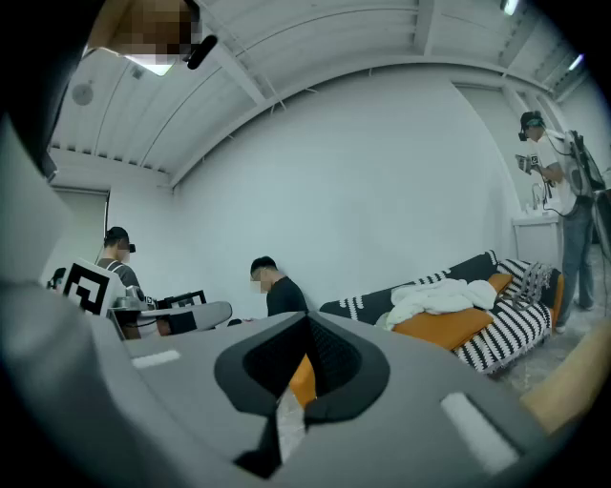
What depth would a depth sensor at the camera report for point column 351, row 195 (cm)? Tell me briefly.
The distance from the camera to point column 351, row 195 is 104.2 centimetres.

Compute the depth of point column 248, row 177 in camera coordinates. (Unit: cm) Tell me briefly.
From the viewpoint of this photo, point column 248, row 177 is 134.0 centimetres away.

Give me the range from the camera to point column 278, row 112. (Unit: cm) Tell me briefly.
The depth of point column 278, row 112 is 122.9 centimetres.

